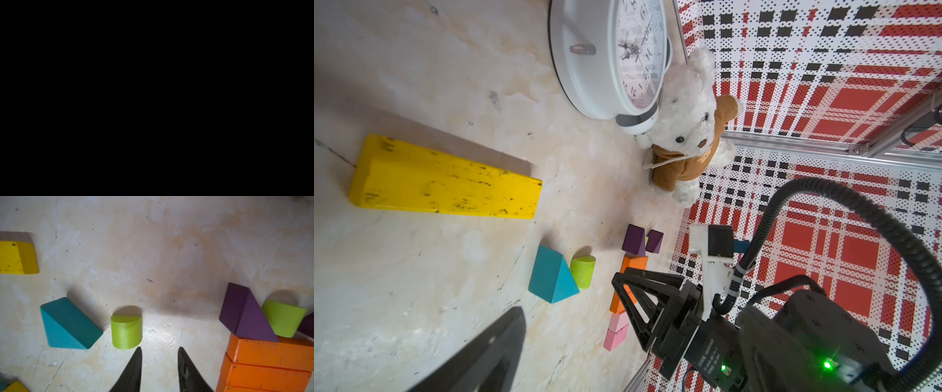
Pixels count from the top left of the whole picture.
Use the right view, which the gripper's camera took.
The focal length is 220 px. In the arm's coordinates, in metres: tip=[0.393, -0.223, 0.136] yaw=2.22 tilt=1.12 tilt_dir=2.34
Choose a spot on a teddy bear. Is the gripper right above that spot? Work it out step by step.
Teddy bear: pixel (688, 111)
Going straight down, the gripper lands at: (466, 247)
Offset right in the picture ≈ 0.236 m
Offset up in the picture ≈ 0.073 m
Picture right, in the arm's axes = (cos(yaw), sin(yaw)) = (cos(2.22), sin(2.22)) = (-0.605, 0.797)
Picture up, in the arm's axes = (-sin(yaw), cos(yaw)) = (-0.797, -0.605)
Move = offset right × picture right + offset up × picture up = 0.236 × (-0.605, 0.797) + 0.073 × (-0.797, -0.605) = (-0.201, 0.144) m
Target = tip + move = (0.393, -0.223) + (-0.201, 0.144) = (0.192, -0.079) m
Distance to move = √((-0.201)² + 0.144²) = 0.247 m
Lined up (within 0.02 m)? 0.247 ≥ 0.02, so no
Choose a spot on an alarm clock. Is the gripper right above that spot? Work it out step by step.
Alarm clock: pixel (606, 57)
Going straight down, the gripper lands at: (466, 247)
Offset right in the picture ≈ 0.090 m
Offset up in the picture ≈ 0.110 m
Picture right, in the arm's axes = (cos(yaw), sin(yaw)) = (cos(2.22), sin(2.22)) = (-0.605, 0.797)
Picture up, in the arm's axes = (-sin(yaw), cos(yaw)) = (-0.797, -0.605)
Move = offset right × picture right + offset up × picture up = 0.090 × (-0.605, 0.797) + 0.110 × (-0.797, -0.605) = (-0.142, 0.005) m
Target = tip + move = (0.393, -0.223) + (-0.142, 0.005) = (0.251, -0.218) m
Distance to move = √((-0.142)² + 0.005²) = 0.142 m
Lined up (within 0.02 m)? 0.142 ≥ 0.02, so no
